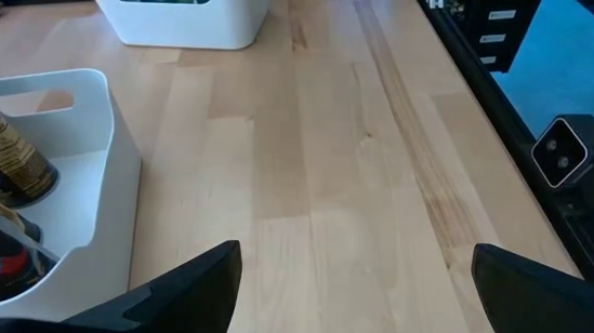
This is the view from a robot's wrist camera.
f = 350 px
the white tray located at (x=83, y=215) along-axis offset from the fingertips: 165 millimeters
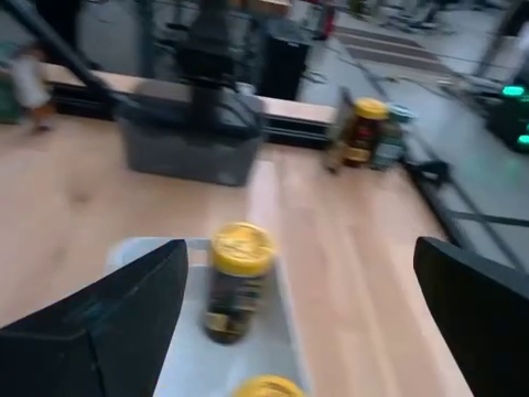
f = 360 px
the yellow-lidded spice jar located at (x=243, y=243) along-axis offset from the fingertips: 149 millimeters
